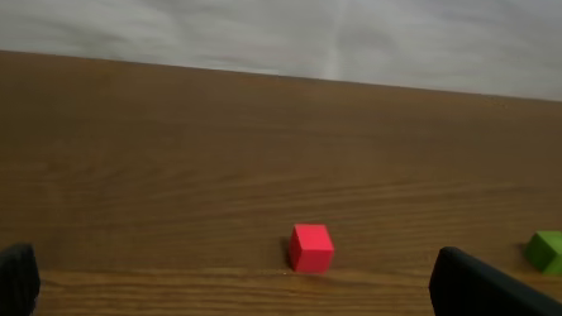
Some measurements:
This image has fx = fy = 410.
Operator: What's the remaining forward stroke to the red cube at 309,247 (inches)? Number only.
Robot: 6.6
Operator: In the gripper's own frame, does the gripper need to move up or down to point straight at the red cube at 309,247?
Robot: down
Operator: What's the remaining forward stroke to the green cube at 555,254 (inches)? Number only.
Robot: 8.2
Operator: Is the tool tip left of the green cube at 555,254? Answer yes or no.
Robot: Yes
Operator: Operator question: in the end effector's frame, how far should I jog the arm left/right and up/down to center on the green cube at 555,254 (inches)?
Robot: right by 10.5, then down by 7.3
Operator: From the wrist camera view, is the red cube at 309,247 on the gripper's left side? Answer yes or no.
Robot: No
